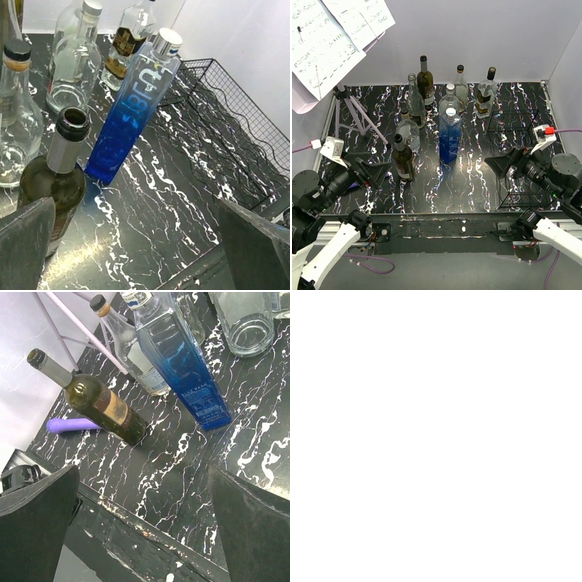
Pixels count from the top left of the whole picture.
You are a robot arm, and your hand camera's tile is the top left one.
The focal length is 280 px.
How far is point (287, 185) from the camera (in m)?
0.825
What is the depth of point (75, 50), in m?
0.525
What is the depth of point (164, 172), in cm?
65.1
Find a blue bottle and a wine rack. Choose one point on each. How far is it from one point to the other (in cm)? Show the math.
Blue bottle: pixel (128, 112), depth ≈ 42.1 cm
Wine rack: pixel (240, 136), depth ≈ 86.5 cm
Offset in the image plane ≈ 33.3 cm
Depth offset = 86.5 - 42.1 = 44.4 cm
Distance = √(offset in the image plane² + depth offset²) = √(33.3² + 44.4²) = 55.5 cm
